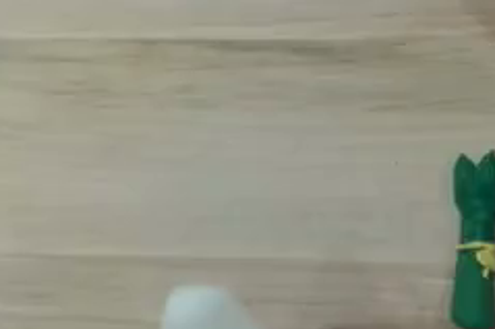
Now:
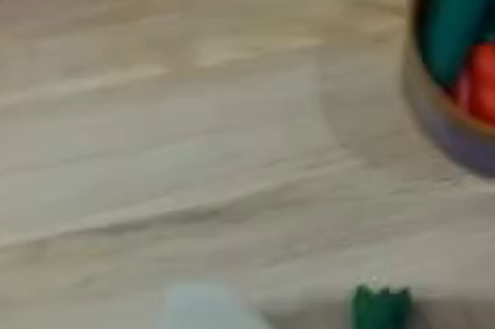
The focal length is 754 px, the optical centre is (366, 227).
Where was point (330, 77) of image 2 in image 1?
out of view
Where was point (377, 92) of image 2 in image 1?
out of view
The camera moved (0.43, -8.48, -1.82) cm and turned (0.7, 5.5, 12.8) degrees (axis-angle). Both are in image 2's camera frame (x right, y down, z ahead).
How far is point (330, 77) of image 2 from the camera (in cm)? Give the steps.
In image 1: out of view, so can't triangulate
Estimated depth ≈ 52.5 cm
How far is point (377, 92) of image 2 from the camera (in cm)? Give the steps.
In image 1: out of view, so can't triangulate
Estimated depth ≈ 52.1 cm
